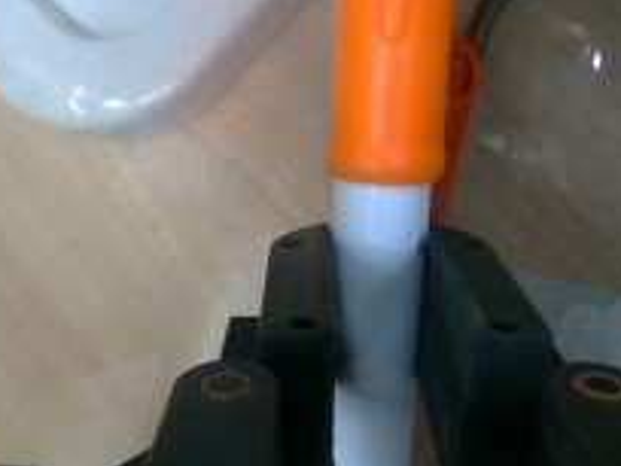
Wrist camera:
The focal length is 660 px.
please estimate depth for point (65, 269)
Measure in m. 0.166 m, roughly.
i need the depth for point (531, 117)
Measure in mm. Roughly 136 mm.
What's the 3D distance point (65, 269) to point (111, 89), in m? It comes to 0.047 m.
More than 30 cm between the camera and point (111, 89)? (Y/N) N
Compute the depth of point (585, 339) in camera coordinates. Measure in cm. It's about 13.5 cm away.
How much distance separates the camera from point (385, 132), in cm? The depth is 9.2 cm.
